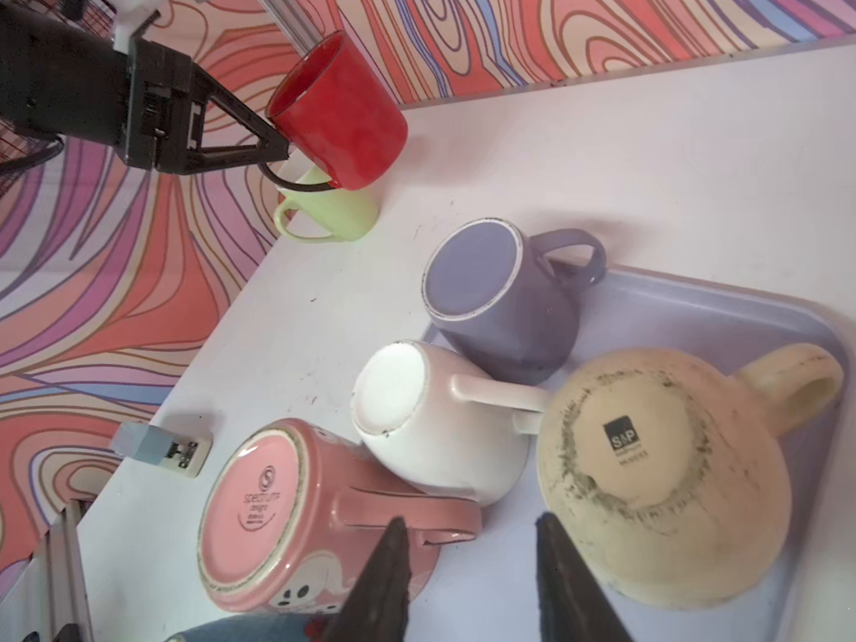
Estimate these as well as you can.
Q1. If this image were projected onto a see-through screen, is the tray at (723, 315) on the left or right for viewers on the projector's side?
A1. right

Q2. To come at the upturned beige mug from its side facing the gripper, should you approach it from its left or right, in the camera's view?
A2. left

